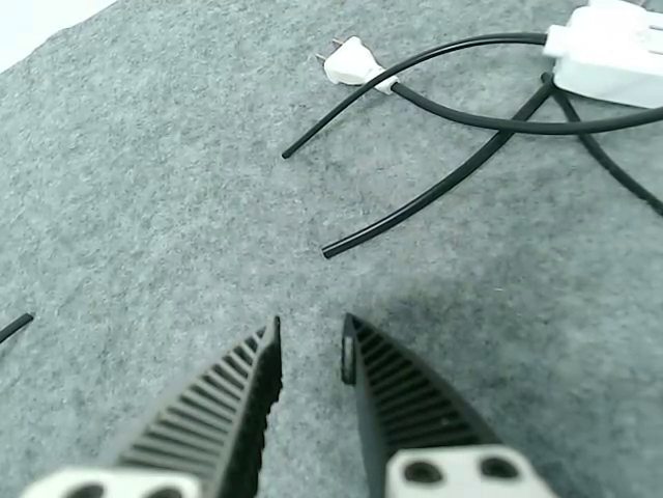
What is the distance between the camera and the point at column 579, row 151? 16.5 cm
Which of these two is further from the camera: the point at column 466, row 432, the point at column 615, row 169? the point at column 615, row 169
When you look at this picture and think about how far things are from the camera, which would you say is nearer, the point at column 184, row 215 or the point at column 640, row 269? the point at column 640, row 269
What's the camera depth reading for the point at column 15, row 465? 18.8 cm
